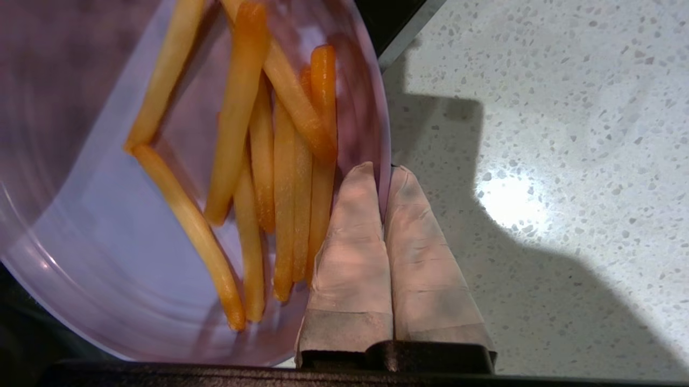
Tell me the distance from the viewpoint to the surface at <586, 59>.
158mm.
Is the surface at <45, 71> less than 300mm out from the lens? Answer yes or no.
Yes.
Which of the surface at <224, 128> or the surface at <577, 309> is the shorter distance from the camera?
The surface at <224, 128>.
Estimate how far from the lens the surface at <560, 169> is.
174mm.
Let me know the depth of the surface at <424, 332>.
72mm.
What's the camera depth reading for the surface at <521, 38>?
160mm.
